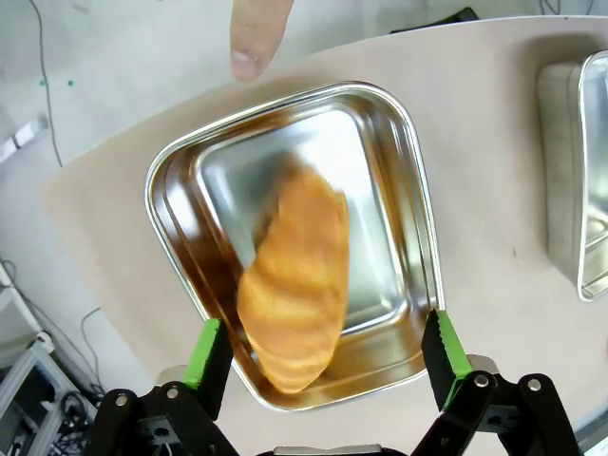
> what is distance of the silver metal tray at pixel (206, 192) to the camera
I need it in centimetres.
20.1 centimeters
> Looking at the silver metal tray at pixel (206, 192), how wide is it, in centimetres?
12.8 centimeters
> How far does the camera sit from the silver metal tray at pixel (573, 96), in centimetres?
14.2 centimeters
